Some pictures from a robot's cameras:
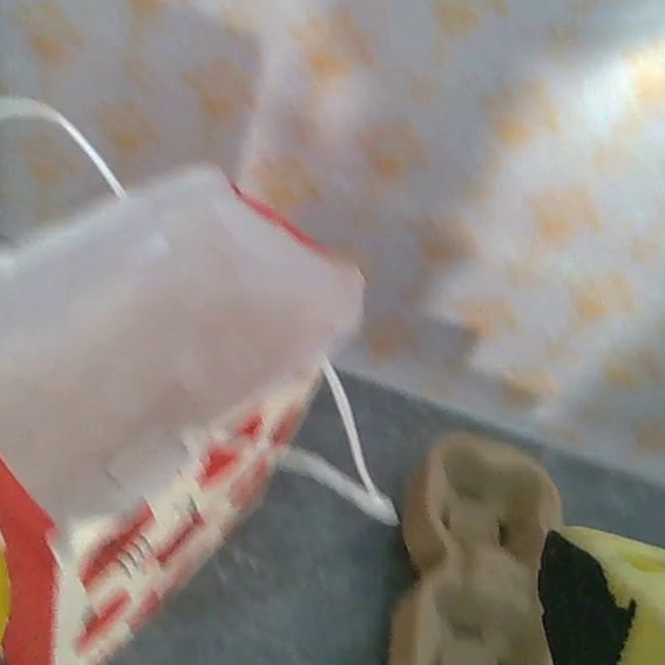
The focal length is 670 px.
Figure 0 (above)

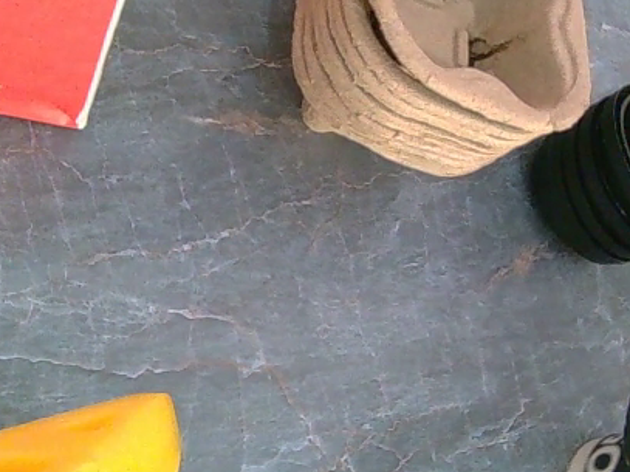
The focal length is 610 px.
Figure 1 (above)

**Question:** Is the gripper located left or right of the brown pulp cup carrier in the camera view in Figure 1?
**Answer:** Left

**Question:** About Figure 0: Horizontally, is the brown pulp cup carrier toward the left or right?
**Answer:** Right

